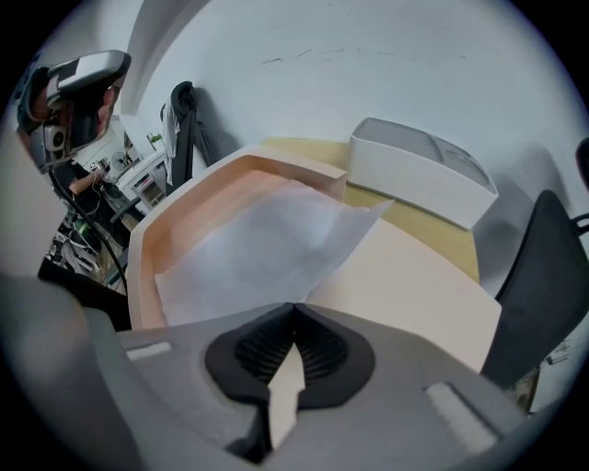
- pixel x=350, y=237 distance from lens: 0.178 m
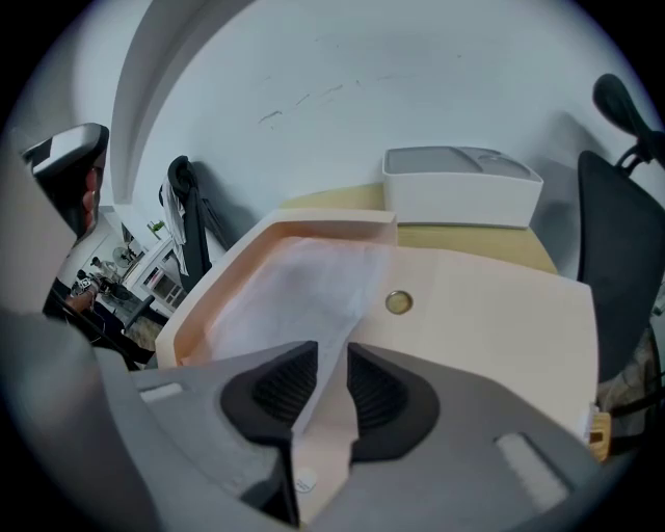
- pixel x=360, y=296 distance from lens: 0.184 m
